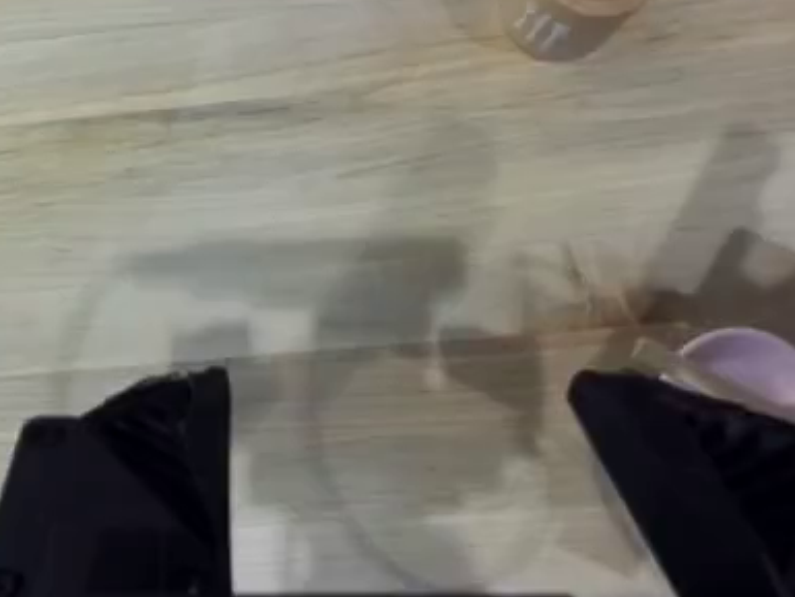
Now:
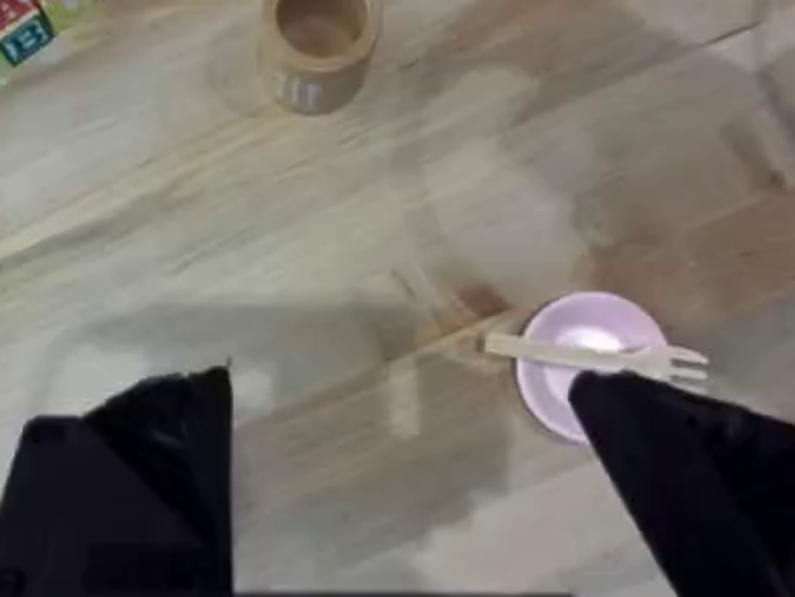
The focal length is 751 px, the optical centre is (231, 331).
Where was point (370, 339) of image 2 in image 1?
[516, 307]
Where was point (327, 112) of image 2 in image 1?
[555, 61]
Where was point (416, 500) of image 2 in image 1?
[506, 476]
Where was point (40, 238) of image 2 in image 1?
[223, 99]
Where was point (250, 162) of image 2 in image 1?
[459, 88]
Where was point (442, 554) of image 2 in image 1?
[514, 535]
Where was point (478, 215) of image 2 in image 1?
[673, 217]
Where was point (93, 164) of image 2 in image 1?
[300, 40]
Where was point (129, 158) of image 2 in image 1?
[337, 45]
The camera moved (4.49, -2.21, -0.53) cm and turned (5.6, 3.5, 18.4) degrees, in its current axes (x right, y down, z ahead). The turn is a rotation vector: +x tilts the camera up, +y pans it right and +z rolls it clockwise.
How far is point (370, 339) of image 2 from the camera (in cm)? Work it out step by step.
In image 1: (516, 307)
Lens distortion: small
Corrected for the turn = (516, 307) rotated by (-5.6, -3.5, -18.4) degrees = (454, 299)
Shift in x = 454 − 370 = 84 px
Pixels from centre = 454 − 231 = 223 px
Depth = (focal length × move right − pixels from centre × move ahead) / shift = (751 × 4.49 − 223 × (-0.53)) / 84 = (3371.99 − (-118.19)) / 84 = 3490.18 / 84 = 41.5 cm
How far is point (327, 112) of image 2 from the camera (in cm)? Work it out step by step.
In image 1: (555, 61)
Lens distortion: small
Corrected for the turn = (555, 61) rotated by (-5.6, -3.5, -18.4) degrees = (409, 69)
Shift in x = 409 − 327 = 82 px
Pixels from centre = 409 − 231 = 178 px
Depth = (focal length × move right − pixels from centre × move ahead) / shift = (751 × 4.49 − 178 × (-0.53)) / 82 = (3371.99 − (-94.34)) / 82 = 3466.33 / 82 = 42.3 cm
